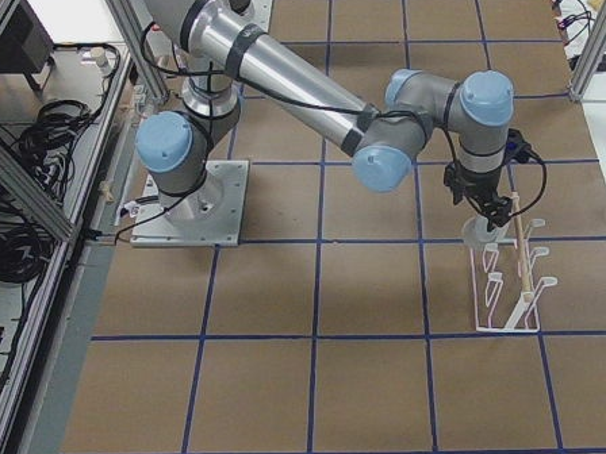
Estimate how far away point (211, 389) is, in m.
1.006
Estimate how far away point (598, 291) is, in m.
1.107
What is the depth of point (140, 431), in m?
0.966
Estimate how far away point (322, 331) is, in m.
1.065
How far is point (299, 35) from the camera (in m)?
1.555
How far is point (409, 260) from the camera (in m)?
1.150
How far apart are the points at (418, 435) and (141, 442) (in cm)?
53.1
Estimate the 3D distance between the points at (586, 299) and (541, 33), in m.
0.924
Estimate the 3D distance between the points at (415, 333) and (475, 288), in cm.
17.1
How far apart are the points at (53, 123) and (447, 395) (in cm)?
218.8
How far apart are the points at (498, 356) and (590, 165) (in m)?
0.592
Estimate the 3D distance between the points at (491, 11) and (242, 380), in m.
1.373
